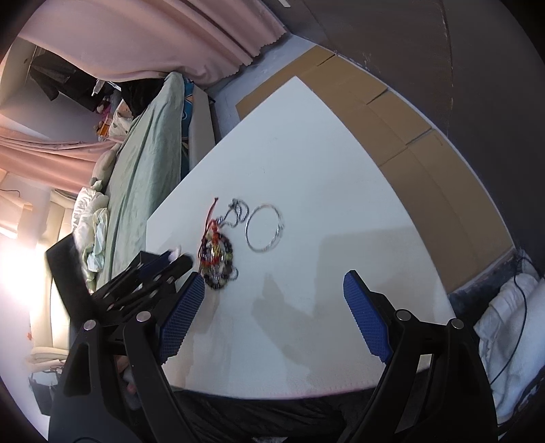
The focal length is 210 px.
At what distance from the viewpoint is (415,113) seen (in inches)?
21.23

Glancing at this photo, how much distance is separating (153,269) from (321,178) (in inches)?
8.87

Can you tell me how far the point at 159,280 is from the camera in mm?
180

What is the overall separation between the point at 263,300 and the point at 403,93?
814 mm

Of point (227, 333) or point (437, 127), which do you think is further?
point (437, 127)

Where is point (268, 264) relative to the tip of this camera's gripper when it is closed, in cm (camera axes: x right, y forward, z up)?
(-0.5, 7.6, -0.9)

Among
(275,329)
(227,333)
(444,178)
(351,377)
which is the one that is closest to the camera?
(351,377)

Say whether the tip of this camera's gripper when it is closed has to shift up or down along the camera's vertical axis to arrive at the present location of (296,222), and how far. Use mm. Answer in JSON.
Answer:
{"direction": "up", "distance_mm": 33}

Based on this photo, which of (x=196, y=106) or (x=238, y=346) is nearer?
(x=238, y=346)

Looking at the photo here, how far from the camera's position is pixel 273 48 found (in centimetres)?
124.2

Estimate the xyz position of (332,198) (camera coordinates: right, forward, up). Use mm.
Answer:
(54, 181, 18)

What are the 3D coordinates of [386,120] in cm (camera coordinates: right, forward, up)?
(40.4, 60.7, 35.1)

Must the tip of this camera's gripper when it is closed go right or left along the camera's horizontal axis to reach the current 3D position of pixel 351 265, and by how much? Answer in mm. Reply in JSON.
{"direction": "right", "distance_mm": 61}

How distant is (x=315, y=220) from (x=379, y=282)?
79mm

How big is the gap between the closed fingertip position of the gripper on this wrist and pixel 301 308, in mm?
63

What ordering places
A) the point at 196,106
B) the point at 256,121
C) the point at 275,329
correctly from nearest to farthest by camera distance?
the point at 275,329, the point at 256,121, the point at 196,106

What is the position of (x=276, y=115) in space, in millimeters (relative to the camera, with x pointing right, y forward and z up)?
(5, 259, 139)

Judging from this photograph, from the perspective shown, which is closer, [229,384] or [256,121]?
[229,384]

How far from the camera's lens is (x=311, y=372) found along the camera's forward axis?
141mm

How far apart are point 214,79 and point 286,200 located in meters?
1.656

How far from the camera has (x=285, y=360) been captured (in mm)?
160

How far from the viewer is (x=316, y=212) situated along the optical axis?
0.617 ft

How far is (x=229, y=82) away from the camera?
143.8 cm

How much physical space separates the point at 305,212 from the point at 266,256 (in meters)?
0.060

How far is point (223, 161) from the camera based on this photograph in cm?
30.6

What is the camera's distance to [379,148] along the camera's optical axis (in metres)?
0.604

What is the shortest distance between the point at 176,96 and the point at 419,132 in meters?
1.172
